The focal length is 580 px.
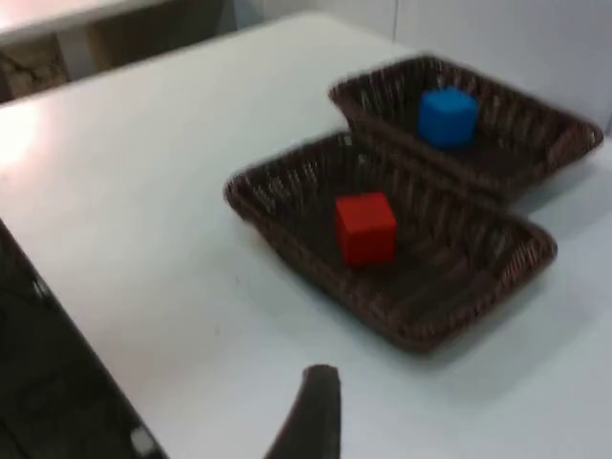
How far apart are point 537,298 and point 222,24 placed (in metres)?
1.097

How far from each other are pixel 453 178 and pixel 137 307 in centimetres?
34.1

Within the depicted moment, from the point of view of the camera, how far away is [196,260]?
1.968 ft

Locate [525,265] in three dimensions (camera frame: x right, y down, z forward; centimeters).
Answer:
(18.5, 1.6, 49.1)

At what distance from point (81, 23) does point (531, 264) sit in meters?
0.953

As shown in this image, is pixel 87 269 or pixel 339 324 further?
pixel 87 269

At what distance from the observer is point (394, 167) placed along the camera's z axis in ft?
2.077

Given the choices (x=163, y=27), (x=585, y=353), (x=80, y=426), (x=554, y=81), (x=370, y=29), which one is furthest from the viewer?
(x=163, y=27)

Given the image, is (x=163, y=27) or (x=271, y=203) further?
(x=163, y=27)

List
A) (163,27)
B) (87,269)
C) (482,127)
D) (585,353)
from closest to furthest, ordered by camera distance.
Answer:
1. (585,353)
2. (87,269)
3. (482,127)
4. (163,27)

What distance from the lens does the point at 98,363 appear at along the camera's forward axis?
0.508 metres

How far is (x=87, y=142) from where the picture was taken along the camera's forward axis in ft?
2.570

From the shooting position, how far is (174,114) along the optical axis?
0.840 meters

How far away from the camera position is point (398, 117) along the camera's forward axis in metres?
0.784

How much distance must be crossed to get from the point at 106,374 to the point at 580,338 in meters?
0.409

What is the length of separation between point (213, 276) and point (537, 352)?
0.306m

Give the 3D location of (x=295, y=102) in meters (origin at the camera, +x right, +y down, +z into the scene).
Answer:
(-0.013, -0.211, 0.859)

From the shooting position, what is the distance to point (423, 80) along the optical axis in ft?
2.658

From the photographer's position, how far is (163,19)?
139.3 cm

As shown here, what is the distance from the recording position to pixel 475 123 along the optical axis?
75.9cm

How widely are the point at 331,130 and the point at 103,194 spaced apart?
0.308 metres

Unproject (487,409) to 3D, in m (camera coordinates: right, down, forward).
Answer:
(0.142, 0.128, 0.459)

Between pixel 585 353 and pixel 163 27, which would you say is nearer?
pixel 585 353
